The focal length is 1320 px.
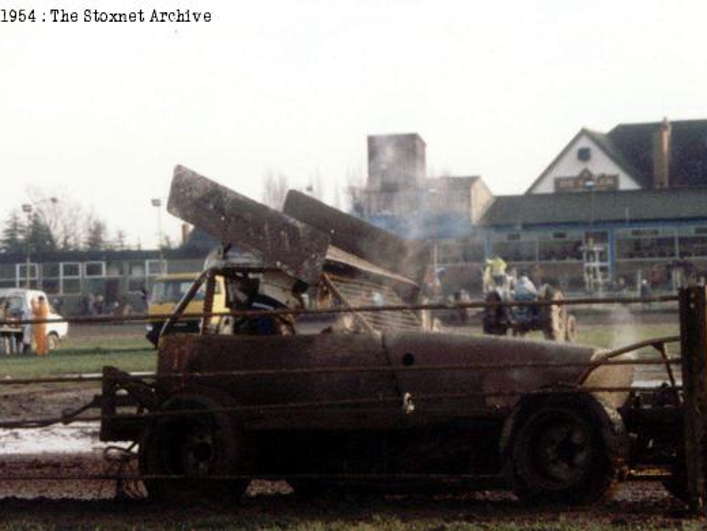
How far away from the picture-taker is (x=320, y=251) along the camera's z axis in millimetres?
8523

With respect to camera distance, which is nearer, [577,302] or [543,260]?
[577,302]

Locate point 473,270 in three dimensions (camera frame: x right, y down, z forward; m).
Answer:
(5.67, 0.22, 62.07)

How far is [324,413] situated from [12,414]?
30.5ft

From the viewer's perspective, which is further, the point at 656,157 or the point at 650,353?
the point at 656,157

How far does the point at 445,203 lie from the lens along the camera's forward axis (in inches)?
2629

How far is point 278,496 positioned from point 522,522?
2576 millimetres

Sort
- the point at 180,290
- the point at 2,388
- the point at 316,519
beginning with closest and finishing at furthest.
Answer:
1. the point at 316,519
2. the point at 2,388
3. the point at 180,290

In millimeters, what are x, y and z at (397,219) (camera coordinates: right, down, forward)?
(1754, -1808, 52317)

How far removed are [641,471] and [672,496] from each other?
0.88 meters

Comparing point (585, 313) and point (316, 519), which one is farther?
point (585, 313)

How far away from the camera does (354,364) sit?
8385mm

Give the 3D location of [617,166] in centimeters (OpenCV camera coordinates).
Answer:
(1524, -568, 7567)

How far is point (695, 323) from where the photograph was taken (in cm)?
755

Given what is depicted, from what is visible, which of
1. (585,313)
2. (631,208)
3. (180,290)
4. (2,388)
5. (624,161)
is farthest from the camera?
(624,161)

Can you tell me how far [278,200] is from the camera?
67.3m

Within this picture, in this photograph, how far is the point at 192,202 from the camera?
28.7 feet

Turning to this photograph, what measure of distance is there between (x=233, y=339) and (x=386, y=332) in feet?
3.46

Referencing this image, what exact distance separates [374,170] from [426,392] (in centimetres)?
5257

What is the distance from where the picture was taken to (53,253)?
70065 millimetres

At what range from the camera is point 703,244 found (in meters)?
60.6

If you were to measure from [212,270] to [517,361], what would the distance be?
2268 millimetres

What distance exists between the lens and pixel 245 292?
30.5 ft
